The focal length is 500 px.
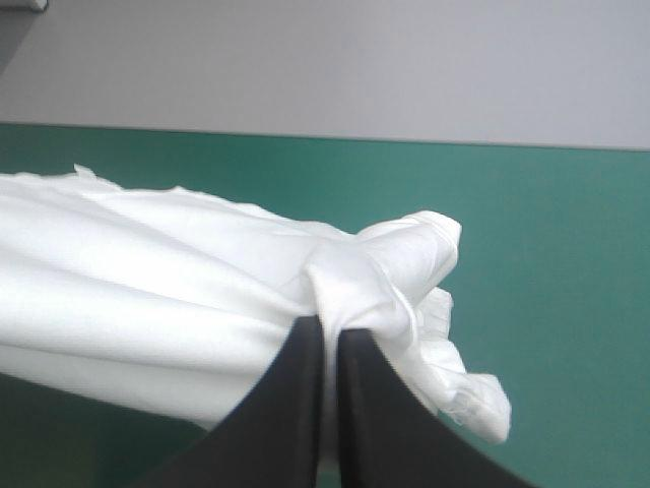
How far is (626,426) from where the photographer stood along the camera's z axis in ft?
1.275

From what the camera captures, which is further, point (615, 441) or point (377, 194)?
point (377, 194)

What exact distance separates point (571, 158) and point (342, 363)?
48.2 cm

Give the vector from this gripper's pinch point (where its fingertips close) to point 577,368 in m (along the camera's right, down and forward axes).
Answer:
(0.205, 0.088, 0.290)

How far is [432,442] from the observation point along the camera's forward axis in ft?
0.231

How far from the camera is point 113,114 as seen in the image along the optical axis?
24.23 inches

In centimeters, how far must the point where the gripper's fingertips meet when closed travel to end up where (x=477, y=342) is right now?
34.3

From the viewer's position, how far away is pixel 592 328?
1.392 ft

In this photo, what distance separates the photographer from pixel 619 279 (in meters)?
0.441

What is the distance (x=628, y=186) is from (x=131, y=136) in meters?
0.530

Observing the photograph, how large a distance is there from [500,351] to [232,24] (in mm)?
516

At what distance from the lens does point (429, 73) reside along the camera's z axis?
586mm

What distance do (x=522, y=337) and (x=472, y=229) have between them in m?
0.107

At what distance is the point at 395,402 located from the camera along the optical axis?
0.269 ft

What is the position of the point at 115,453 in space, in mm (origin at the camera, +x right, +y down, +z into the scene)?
(-177, 198, 429)

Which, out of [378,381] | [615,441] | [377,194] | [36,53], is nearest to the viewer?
[378,381]

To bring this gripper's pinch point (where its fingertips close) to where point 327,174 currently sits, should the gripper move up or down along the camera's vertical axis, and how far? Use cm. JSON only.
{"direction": "up", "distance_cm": 8.1}

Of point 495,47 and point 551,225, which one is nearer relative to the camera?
point 551,225

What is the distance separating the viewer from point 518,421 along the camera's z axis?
401 millimetres

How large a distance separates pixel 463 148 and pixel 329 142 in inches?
5.59

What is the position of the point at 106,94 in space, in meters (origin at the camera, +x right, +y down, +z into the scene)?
(-0.273, -0.158, 0.633)

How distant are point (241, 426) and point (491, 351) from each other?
0.393m

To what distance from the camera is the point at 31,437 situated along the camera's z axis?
1.455 ft

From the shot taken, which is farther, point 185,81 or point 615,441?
point 185,81

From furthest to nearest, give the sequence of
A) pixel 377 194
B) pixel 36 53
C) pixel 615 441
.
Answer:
pixel 36 53 → pixel 377 194 → pixel 615 441

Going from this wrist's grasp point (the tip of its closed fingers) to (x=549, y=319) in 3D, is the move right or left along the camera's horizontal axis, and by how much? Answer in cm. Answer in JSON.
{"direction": "right", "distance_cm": 19.2}

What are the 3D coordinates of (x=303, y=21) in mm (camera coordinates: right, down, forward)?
(-27, -257, 652)
